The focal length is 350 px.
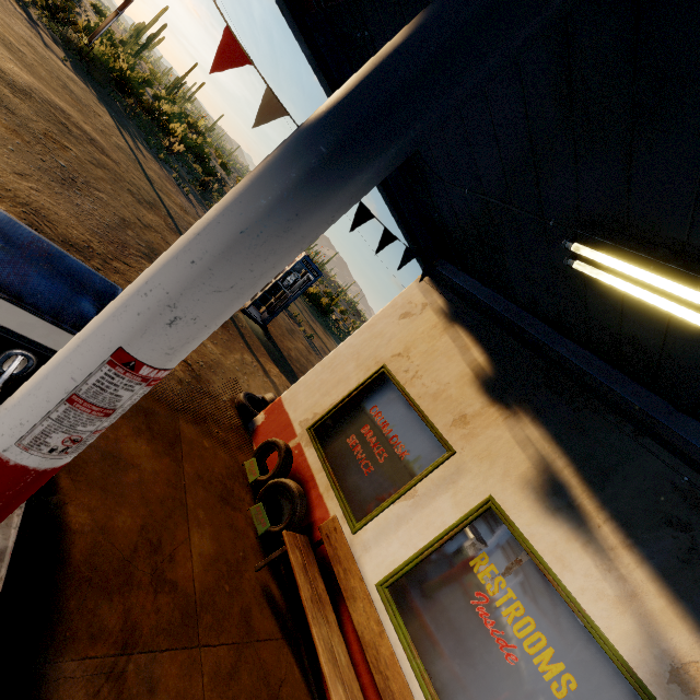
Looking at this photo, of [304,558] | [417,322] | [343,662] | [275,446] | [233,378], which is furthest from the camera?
[233,378]

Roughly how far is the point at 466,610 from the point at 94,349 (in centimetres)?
384

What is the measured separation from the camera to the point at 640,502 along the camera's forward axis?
3.04 meters

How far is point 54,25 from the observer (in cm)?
1684

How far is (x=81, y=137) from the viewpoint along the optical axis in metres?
9.61

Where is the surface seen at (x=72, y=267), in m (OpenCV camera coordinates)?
(-1.44, -0.43, 1.82)

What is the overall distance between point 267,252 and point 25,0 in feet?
85.1

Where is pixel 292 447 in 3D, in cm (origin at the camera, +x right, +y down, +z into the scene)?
(-88, 150, 538)

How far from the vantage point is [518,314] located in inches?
171

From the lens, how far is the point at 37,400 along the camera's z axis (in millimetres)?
1065

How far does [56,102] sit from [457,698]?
594 inches

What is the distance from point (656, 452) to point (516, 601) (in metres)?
1.84

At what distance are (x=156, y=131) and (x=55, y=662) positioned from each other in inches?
1168

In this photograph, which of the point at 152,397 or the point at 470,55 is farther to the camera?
the point at 152,397

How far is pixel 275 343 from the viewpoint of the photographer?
11656mm

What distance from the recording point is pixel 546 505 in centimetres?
337

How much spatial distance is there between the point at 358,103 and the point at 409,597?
4220mm

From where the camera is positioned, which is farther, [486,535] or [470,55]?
[486,535]

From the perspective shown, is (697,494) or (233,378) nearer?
(697,494)

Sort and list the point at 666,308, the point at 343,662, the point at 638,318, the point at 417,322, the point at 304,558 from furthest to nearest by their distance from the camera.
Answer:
the point at 417,322, the point at 304,558, the point at 343,662, the point at 638,318, the point at 666,308

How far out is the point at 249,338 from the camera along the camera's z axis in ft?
32.4

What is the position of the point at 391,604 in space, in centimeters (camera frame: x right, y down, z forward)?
(42, 263, 362)

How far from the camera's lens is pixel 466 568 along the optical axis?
3488 mm
